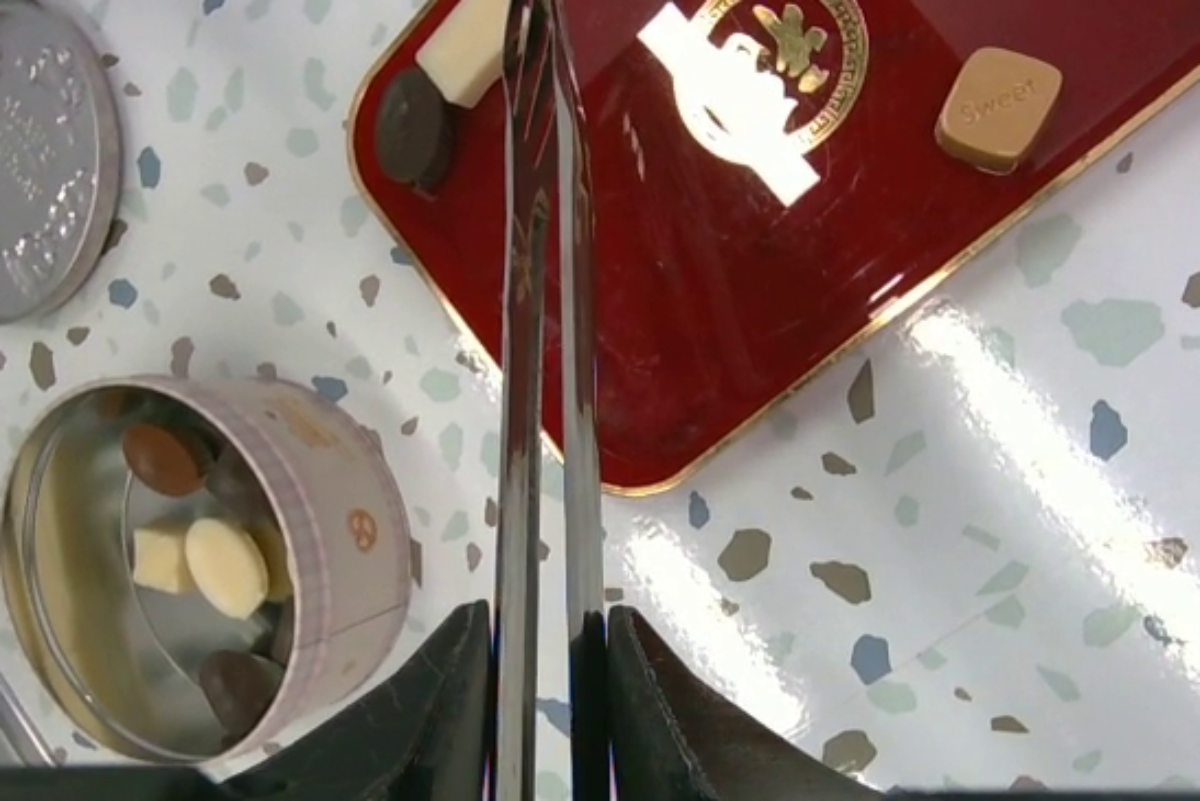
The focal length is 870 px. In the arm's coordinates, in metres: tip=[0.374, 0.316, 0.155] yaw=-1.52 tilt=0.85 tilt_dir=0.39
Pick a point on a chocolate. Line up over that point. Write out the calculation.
Chocolate: pixel (415, 137)
Where the gripper would land: (705, 540)
Offset right in the picture ≈ -0.090 m
Offset up in the picture ≈ 0.129 m
Picture right, in the arm's axes = (cos(yaw), sin(yaw)) = (cos(-1.52), sin(-1.52)) = (0.051, -0.999)
Picture up, in the arm's axes = (-sin(yaw), cos(yaw)) = (0.999, 0.051)
Move = offset right × picture right + offset up × picture up = -0.090 × (0.051, -0.999) + 0.129 × (0.999, 0.051) = (0.124, 0.096) m
New position = tip + move = (0.374, 0.316) + (0.124, 0.096) = (0.498, 0.412) m
Distance to move = √(0.124² + 0.096²) = 0.157 m
Already lined up (within 0.02 m)? 0.157 ≥ 0.02, so no
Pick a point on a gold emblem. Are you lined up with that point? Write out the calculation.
Gold emblem: pixel (819, 60)
Where the gripper would land: (705, 540)
Offset right in the picture ≈ 0.033 m
Offset up in the picture ≈ 0.140 m
Picture right, in the arm's axes = (cos(yaw), sin(yaw)) = (cos(-1.52), sin(-1.52)) = (0.051, -0.999)
Picture up, in the arm's axes = (-sin(yaw), cos(yaw)) = (0.999, 0.051)
Move = offset right × picture right + offset up × picture up = 0.033 × (0.051, -0.999) + 0.140 × (0.999, 0.051) = (0.142, -0.026) m
New position = tip + move = (0.374, 0.316) + (0.142, -0.026) = (0.516, 0.290) m
Distance to move = √(0.142² + (-0.026)²) = 0.144 m
Lined up (within 0.02 m)? 0.144 ≥ 0.02, so no
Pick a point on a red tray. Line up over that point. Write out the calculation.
Red tray: pixel (731, 290)
Where the gripper would land: (705, 540)
Offset right in the picture ≈ 0.008 m
Offset up in the picture ≈ 0.078 m
Picture right, in the arm's axes = (cos(yaw), sin(yaw)) = (cos(-1.52), sin(-1.52)) = (0.051, -0.999)
Picture up, in the arm's axes = (-sin(yaw), cos(yaw)) = (0.999, 0.051)
Move = offset right × picture right + offset up × picture up = 0.008 × (0.051, -0.999) + 0.078 × (0.999, 0.051) = (0.078, -0.004) m
New position = tip + move = (0.374, 0.316) + (0.078, -0.004) = (0.452, 0.312) m
Distance to move = √(0.078² + (-0.004)²) = 0.078 m
Already lined up (within 0.02 m)? 0.078 ≥ 0.02, so no
